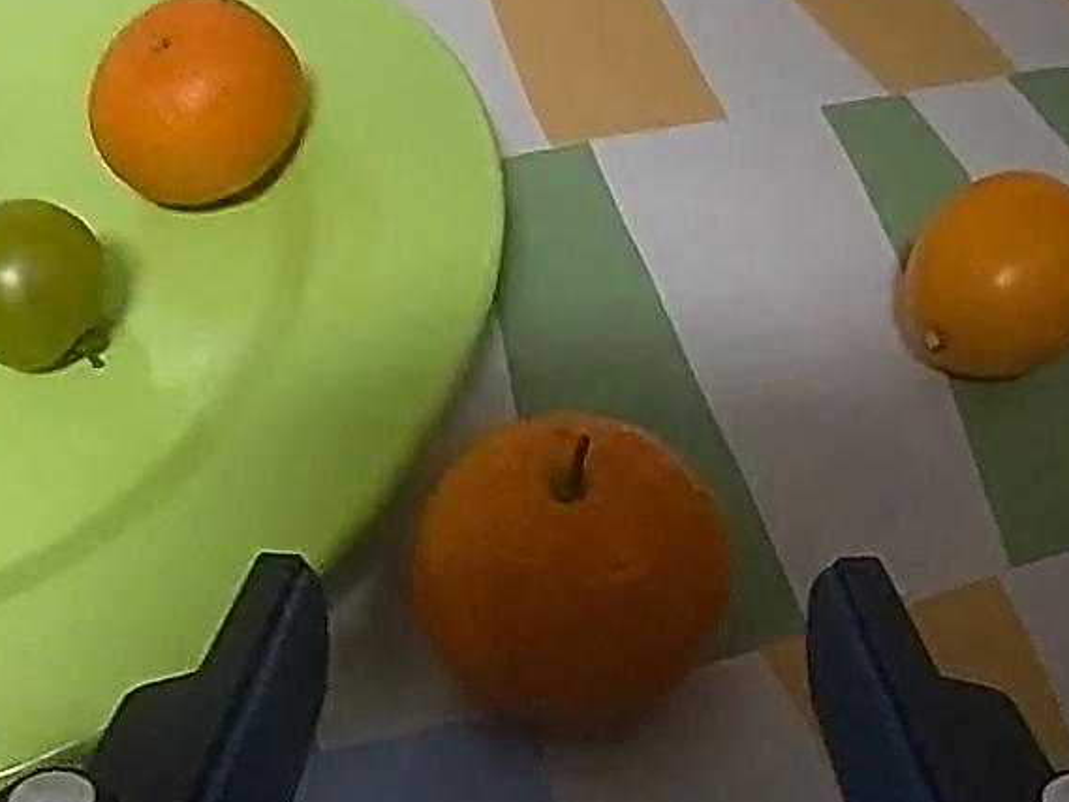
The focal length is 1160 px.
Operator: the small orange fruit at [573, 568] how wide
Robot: Roughly 3.8 centimeters.
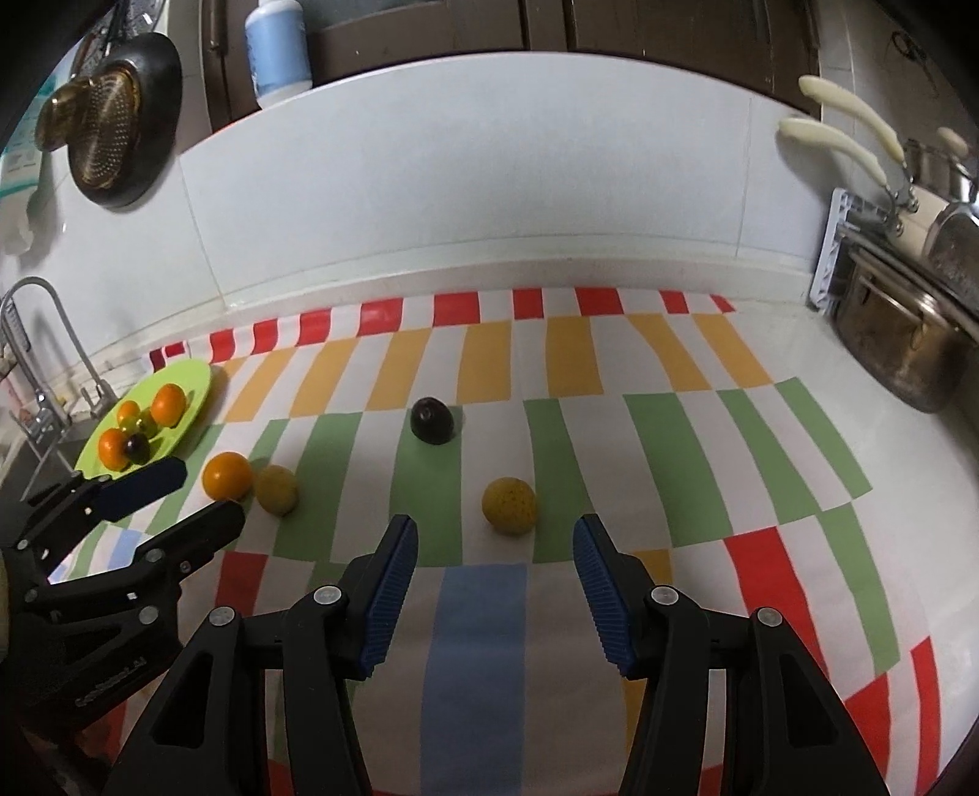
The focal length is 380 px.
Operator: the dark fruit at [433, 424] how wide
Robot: Roughly 2.6 centimeters.
